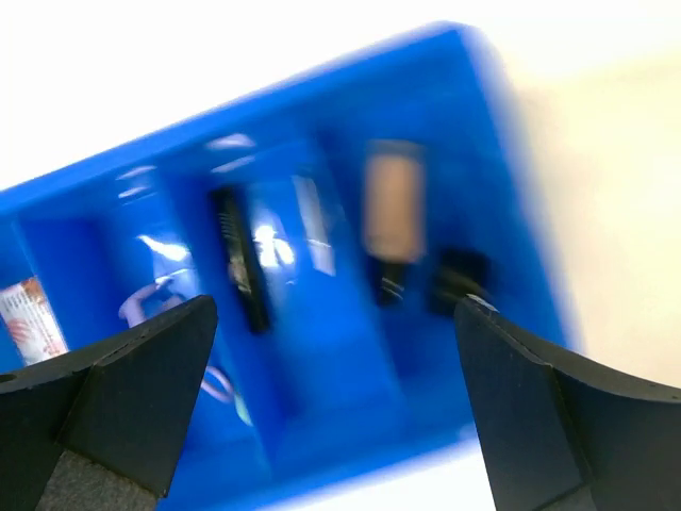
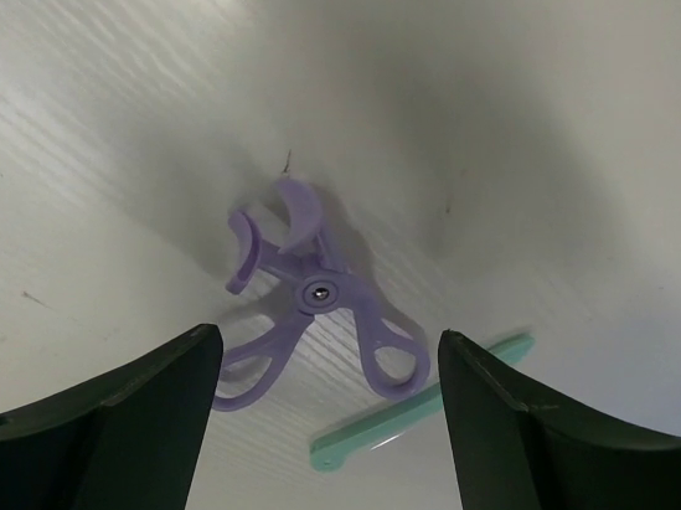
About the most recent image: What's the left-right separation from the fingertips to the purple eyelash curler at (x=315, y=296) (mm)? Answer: 4 millimeters left, more or less.
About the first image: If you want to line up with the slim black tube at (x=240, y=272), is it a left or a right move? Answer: The slim black tube at (x=240, y=272)? left.
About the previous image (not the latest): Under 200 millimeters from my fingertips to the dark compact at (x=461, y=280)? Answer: yes
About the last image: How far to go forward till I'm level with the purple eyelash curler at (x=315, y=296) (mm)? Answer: Looks like 13 millimeters.
